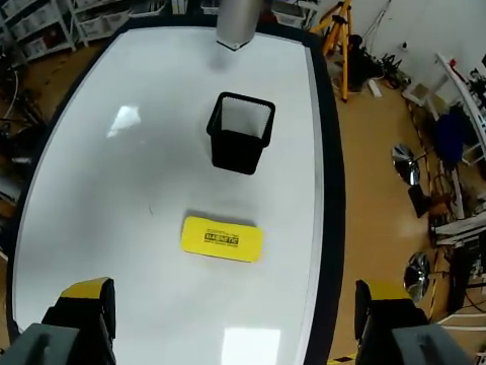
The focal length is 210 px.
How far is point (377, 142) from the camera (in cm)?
139.7
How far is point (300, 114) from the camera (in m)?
0.398
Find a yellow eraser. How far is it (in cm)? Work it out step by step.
Pixel: (206, 236)
Opposite edges: (183, 233), (262, 246)
Span in the image = sqrt((262 - 183)**2 + (246 - 233)**2) = 80 px
True span ~ 10.9 cm
Distance = focal length * true span / span in the image = 210 * 10.9 / 80 = 28.6 cm
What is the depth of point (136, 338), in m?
0.246
